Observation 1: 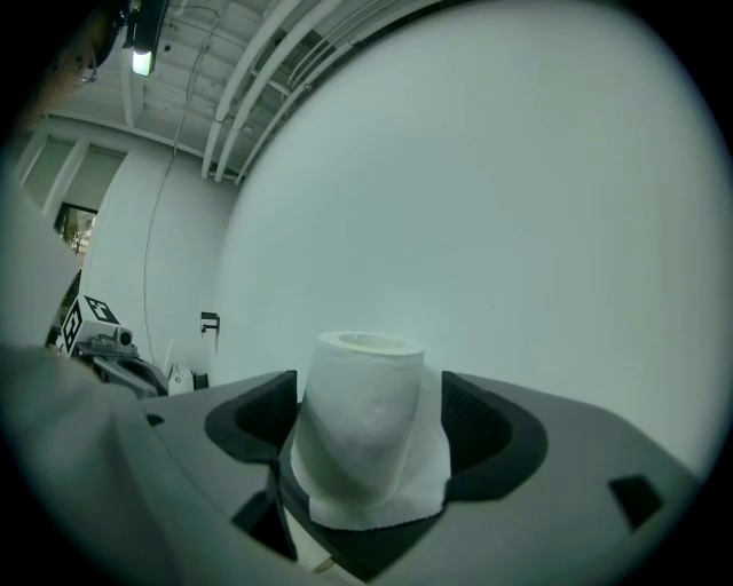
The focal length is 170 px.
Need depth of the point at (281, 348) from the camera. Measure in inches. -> Roughly 10.2 in
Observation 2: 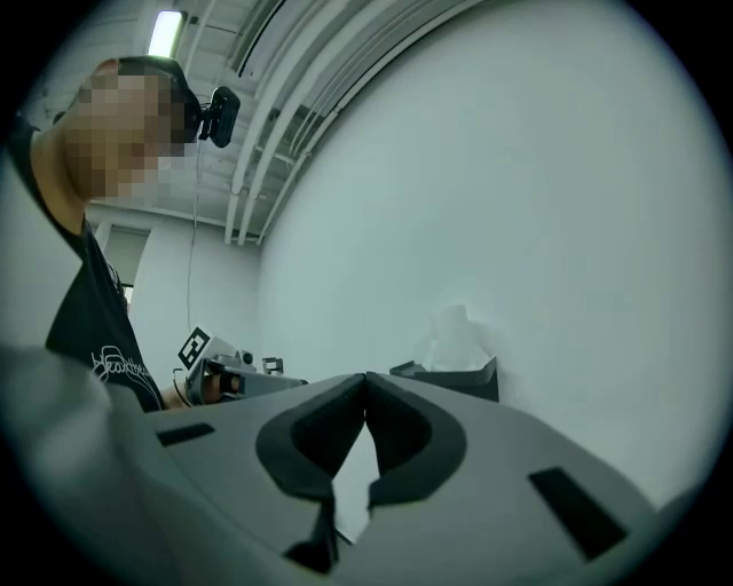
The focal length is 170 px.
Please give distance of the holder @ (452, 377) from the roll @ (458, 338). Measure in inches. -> Roughly 2.4 in
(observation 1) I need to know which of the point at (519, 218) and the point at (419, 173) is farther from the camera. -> The point at (419, 173)
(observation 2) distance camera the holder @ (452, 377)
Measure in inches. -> Roughly 8.3 in
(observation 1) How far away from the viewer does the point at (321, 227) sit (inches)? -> Roughly 9.4 in
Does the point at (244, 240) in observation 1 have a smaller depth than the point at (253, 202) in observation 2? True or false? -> True
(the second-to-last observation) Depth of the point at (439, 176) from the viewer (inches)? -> Roughly 5.2 in
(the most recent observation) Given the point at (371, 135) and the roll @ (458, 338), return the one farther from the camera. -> The point at (371, 135)
